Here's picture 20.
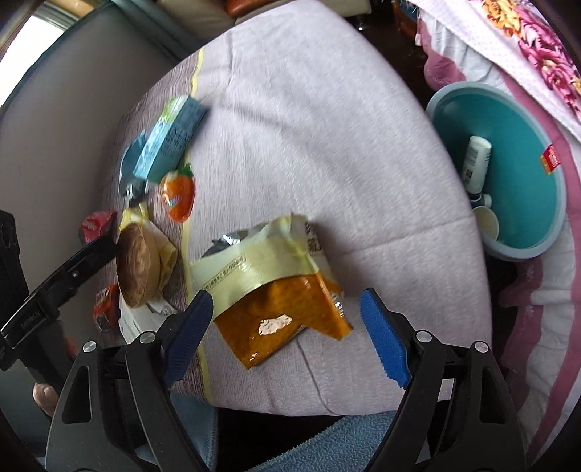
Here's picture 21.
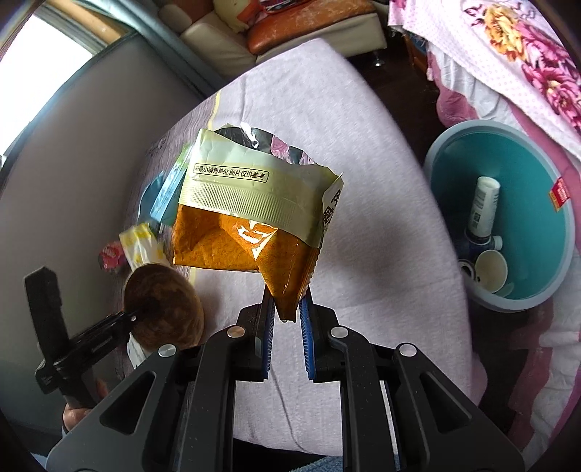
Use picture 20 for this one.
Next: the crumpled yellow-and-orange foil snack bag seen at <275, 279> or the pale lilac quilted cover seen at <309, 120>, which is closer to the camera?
The crumpled yellow-and-orange foil snack bag.
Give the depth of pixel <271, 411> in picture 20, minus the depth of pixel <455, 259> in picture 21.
24mm.
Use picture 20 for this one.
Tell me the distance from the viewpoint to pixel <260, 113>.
213mm.
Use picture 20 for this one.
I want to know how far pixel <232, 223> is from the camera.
201mm.
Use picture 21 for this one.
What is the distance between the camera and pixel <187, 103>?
907mm.
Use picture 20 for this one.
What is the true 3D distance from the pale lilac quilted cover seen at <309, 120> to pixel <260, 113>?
59mm.
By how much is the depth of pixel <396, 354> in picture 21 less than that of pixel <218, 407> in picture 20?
114mm.
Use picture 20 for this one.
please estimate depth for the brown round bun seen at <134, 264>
222mm.
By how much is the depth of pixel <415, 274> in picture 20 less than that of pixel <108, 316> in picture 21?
55mm.
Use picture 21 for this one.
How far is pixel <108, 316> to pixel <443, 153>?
448mm.
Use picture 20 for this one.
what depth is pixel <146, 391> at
44mm.
